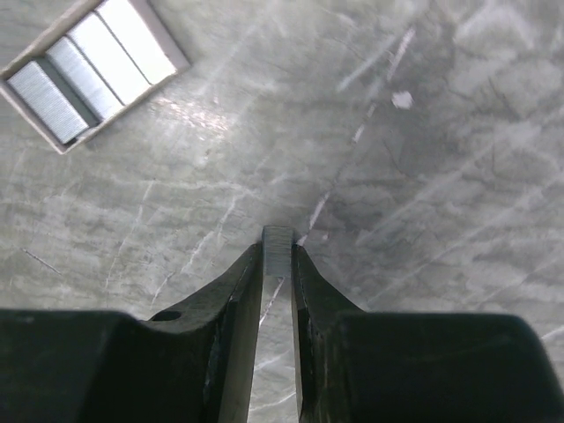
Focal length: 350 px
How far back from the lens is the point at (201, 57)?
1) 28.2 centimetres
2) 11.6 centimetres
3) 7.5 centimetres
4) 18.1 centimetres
2) 11.6 centimetres
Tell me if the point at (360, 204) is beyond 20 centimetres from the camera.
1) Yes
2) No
2) No
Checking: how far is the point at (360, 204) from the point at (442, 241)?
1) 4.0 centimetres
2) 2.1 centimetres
1) 4.0 centimetres
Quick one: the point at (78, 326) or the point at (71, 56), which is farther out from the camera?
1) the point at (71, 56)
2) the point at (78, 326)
1) the point at (71, 56)
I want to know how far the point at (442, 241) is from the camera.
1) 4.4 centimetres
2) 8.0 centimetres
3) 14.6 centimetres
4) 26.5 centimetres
3) 14.6 centimetres
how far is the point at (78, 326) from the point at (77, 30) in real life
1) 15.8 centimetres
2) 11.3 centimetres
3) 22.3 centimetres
2) 11.3 centimetres
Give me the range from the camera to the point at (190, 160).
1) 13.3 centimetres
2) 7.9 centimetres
1) 13.3 centimetres
